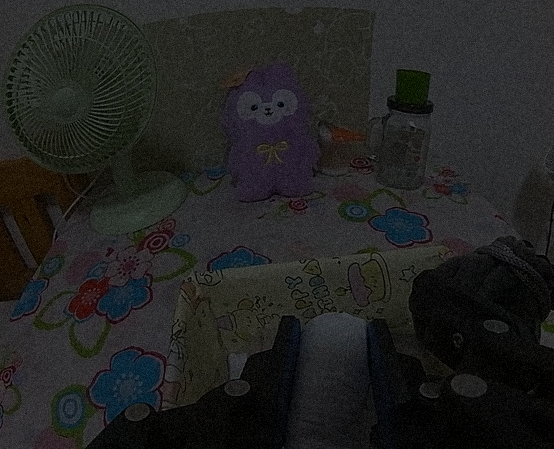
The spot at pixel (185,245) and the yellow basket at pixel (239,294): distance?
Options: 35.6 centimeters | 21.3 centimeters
21.3 centimeters
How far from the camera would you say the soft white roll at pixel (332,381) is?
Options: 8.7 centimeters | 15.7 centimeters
8.7 centimeters
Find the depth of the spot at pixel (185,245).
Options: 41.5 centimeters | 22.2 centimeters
41.5 centimeters
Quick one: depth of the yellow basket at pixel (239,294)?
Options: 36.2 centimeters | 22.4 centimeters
22.4 centimeters
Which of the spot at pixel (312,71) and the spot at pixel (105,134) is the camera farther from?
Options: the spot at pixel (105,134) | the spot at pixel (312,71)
the spot at pixel (312,71)
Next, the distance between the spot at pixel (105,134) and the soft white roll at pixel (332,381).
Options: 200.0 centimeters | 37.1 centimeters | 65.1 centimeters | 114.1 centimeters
37.1 centimeters
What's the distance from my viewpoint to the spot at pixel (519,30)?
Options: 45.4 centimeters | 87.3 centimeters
45.4 centimeters
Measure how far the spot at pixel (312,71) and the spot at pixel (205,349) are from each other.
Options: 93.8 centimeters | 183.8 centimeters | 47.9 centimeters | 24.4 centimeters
47.9 centimeters
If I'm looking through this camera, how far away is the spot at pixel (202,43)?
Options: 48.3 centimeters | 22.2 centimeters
48.3 centimeters
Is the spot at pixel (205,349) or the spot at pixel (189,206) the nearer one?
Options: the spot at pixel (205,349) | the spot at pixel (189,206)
the spot at pixel (205,349)
